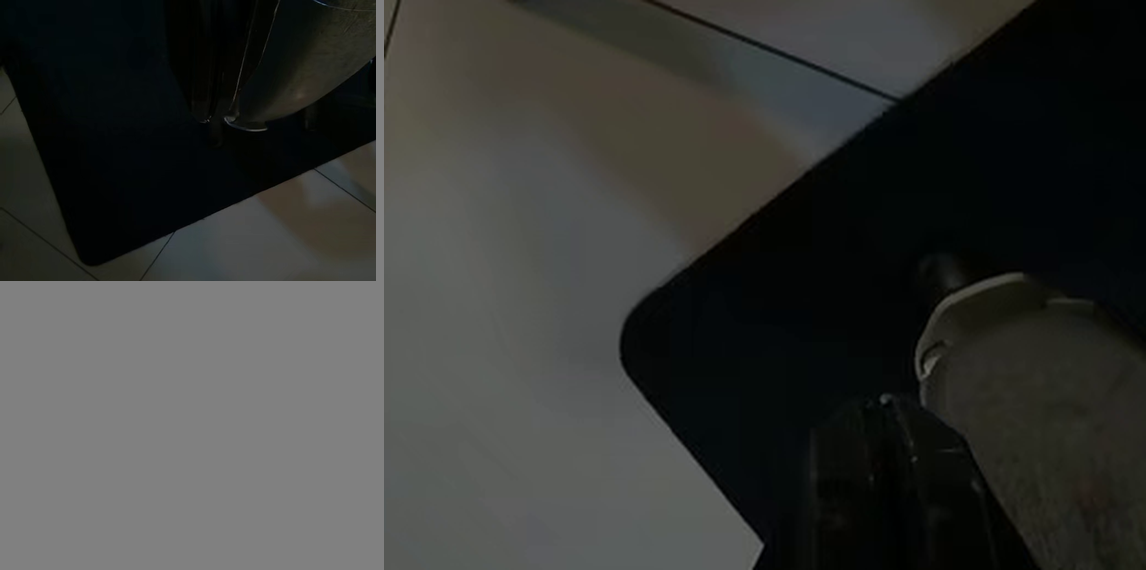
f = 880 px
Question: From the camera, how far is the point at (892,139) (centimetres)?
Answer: Around 57.7 cm

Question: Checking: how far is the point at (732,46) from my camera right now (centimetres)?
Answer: Around 57.0 cm

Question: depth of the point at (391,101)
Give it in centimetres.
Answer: Around 59.8 cm

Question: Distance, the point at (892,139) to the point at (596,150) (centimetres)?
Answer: Around 19.4 cm

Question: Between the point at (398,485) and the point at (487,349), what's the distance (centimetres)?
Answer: Around 12.5 cm

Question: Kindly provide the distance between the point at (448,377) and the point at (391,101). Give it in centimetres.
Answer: Around 19.0 cm

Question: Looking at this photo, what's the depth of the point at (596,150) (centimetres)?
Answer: Around 58.8 cm

